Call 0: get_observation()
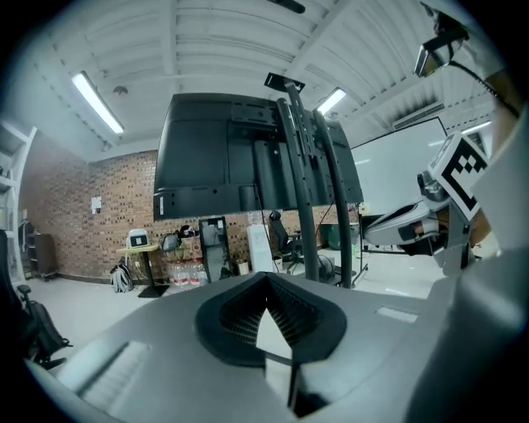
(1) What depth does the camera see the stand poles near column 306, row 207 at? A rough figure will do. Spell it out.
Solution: four hundred ten millimetres
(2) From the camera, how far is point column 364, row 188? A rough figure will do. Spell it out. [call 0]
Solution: one thousand two hundred thirty-eight millimetres
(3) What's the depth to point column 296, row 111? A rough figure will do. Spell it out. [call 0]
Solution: five hundred twelve millimetres
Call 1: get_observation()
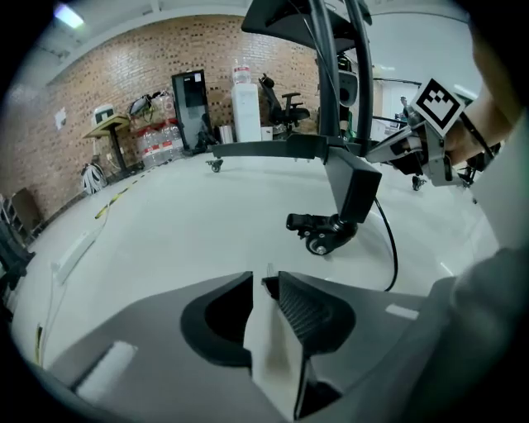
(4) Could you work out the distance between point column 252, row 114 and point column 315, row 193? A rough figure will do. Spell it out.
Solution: one thousand seven hundred thirty-seven millimetres
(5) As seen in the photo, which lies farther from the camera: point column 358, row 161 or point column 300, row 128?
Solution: point column 300, row 128
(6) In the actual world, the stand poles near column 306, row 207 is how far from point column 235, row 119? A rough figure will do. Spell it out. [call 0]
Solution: four hundred twenty-five millimetres
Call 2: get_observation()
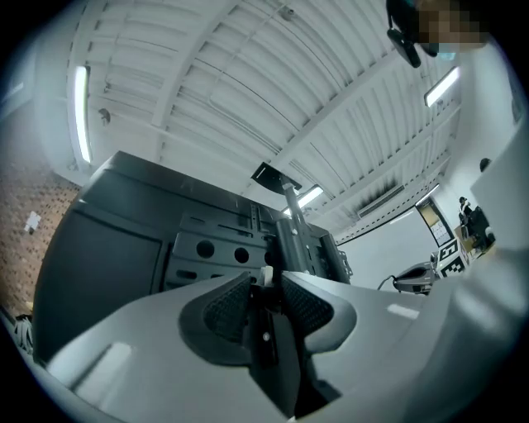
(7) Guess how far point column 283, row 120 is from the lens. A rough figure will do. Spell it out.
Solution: one thousand two hundred eighty-three millimetres
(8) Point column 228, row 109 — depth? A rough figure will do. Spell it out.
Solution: one thousand one hundred twenty millimetres
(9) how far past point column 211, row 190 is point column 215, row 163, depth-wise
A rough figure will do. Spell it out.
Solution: one thousand two hundred sixty-seven millimetres
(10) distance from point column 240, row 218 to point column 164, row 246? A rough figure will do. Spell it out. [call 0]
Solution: one thousand three hundred twenty-four millimetres
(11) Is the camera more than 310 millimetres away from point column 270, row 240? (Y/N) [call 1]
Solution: N
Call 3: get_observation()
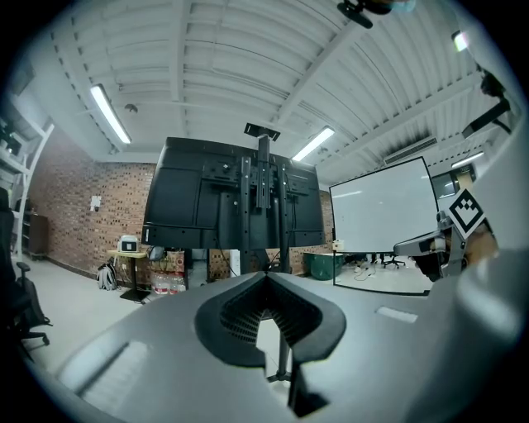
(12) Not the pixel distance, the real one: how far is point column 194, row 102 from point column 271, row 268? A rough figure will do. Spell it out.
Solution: two thousand nine hundred sixty-eight millimetres
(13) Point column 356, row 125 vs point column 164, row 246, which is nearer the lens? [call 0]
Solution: point column 164, row 246
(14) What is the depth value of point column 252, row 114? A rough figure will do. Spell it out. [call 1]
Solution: one thousand four hundred fifty-five millimetres
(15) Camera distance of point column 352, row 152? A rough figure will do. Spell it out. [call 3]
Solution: two thousand one hundred ninety-one millimetres
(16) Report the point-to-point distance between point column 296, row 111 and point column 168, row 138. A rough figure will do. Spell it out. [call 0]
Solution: five hundred ninety-nine millimetres
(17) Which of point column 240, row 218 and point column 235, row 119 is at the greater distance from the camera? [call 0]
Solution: point column 240, row 218
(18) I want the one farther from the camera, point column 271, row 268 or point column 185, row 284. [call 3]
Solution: point column 271, row 268
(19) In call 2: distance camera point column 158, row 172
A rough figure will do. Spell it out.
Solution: three hundred eleven millimetres
